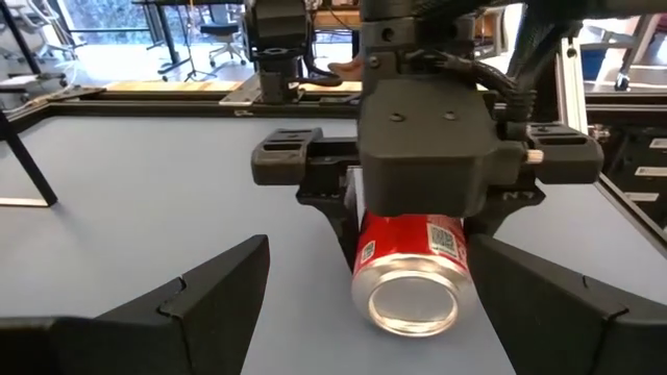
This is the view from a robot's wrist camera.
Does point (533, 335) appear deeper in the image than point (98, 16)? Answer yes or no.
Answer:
no
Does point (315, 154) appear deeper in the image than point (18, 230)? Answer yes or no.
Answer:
no
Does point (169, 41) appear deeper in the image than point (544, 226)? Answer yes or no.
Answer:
yes
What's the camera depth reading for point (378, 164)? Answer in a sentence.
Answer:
It's about 4.6 in away.
